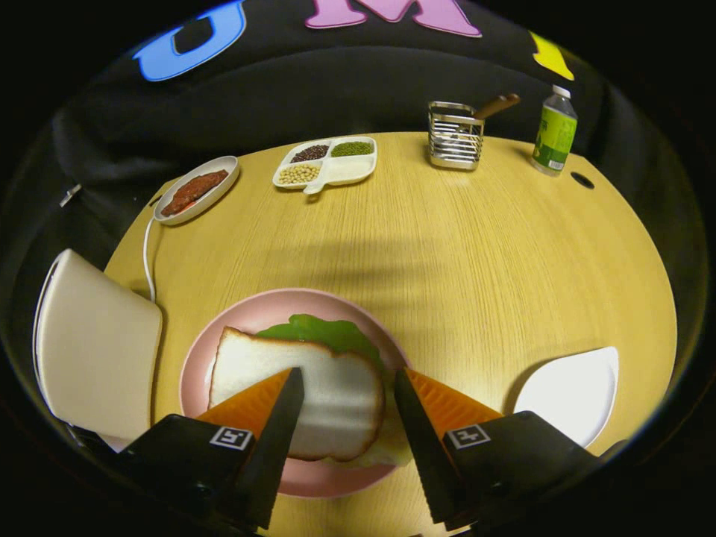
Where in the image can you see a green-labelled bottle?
(554, 133)

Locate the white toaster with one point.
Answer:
(93, 350)

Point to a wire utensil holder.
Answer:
(456, 134)

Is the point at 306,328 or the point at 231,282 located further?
the point at 231,282

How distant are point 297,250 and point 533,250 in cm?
26.5

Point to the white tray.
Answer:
(574, 391)

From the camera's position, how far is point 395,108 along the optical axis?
40.8 cm

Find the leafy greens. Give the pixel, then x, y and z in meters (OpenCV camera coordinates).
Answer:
(324, 332), at (-0.025, 0.055, 0.178)

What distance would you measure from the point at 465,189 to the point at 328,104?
35.9 cm

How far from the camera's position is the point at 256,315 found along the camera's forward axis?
19.9 cm

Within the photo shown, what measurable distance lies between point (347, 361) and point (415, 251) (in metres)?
0.142

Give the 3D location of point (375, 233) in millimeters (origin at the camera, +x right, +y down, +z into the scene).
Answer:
(19, -43, 264)

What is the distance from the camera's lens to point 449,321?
193 mm

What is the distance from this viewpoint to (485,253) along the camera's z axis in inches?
8.94

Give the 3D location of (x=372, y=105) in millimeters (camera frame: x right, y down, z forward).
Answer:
(32, -394, 404)

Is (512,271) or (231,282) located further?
(231,282)

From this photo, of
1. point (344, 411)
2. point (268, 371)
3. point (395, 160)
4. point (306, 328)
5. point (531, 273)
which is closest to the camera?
point (344, 411)

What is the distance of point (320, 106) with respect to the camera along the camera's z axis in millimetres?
404

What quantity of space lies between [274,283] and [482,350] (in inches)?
8.33

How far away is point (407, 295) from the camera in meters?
0.215

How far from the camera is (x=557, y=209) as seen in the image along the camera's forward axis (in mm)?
251

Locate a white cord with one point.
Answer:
(145, 253)

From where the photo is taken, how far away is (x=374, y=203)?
0.294m
